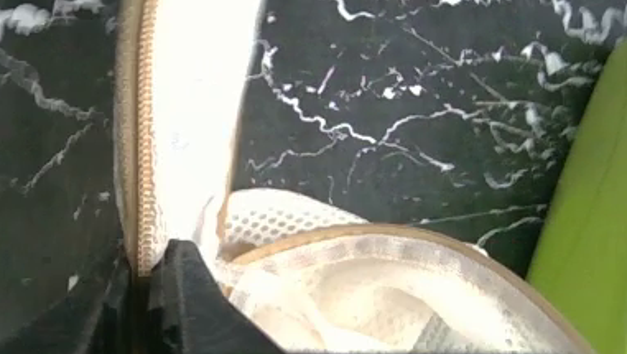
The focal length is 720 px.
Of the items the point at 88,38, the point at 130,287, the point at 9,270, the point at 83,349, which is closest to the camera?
the point at 83,349

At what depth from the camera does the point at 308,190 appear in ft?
1.089

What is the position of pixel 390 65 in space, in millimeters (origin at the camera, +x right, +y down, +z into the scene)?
(38, -58, 382)

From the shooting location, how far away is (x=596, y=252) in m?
0.402

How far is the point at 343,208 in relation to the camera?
346mm

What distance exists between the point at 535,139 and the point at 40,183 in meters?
0.324

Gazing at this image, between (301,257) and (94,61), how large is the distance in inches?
4.34

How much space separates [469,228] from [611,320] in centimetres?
8.1

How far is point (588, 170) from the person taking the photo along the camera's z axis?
0.454 meters

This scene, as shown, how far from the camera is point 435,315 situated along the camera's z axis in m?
0.231

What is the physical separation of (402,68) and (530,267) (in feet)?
0.473

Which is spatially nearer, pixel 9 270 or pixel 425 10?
pixel 9 270

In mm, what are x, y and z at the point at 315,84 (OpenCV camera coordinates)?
(-1, -43, 343)

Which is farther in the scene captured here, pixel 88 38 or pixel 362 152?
pixel 362 152

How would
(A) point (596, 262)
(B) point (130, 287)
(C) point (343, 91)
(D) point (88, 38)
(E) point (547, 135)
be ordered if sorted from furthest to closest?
(E) point (547, 135) → (A) point (596, 262) → (C) point (343, 91) → (D) point (88, 38) → (B) point (130, 287)

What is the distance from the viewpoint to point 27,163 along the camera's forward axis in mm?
240

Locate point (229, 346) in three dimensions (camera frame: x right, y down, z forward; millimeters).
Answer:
(-10, 21, 86)

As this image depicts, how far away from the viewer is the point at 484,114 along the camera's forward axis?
0.433 m

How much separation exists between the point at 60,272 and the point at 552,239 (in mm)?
296

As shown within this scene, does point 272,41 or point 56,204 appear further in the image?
point 272,41

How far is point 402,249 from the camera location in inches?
9.19

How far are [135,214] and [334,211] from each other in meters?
0.219

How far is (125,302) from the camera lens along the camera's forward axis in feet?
0.391
